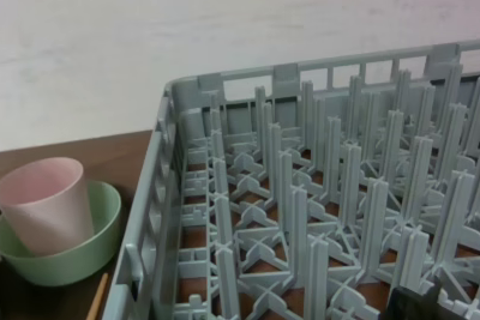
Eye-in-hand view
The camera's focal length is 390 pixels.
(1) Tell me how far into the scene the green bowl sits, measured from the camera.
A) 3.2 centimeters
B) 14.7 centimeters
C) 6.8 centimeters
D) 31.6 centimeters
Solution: D
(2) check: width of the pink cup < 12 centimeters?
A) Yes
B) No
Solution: A
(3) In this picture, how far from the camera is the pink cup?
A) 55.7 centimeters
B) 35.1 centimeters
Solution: B
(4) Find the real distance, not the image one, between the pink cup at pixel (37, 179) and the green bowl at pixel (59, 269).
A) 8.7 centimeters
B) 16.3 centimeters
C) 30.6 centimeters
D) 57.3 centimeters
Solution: A
